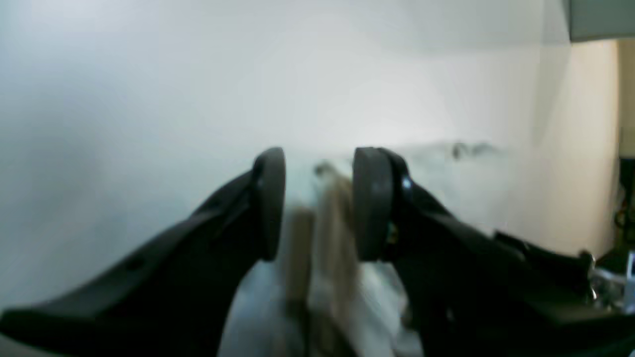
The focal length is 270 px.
depth from camera for the surface at column 199, row 37
Round it. Reply in plain English. I'd say 13 cm.
Is distance camera to the surface at column 491, row 58 smaller than 10 cm? Nope.
Verify: the surface at column 31, row 41 has smaller depth from the camera than the surface at column 252, row 32. Yep.
the camera and the surface at column 65, row 101 less than 5 cm apart? Nope.
the surface at column 433, row 36 vs the surface at column 171, row 182, which is further away
Reply in plain English. The surface at column 433, row 36, by depth.
What's the distance between the surface at column 491, row 58 and the surface at column 31, row 41? Round it. Reply in plain English. Best guess: 36 cm.
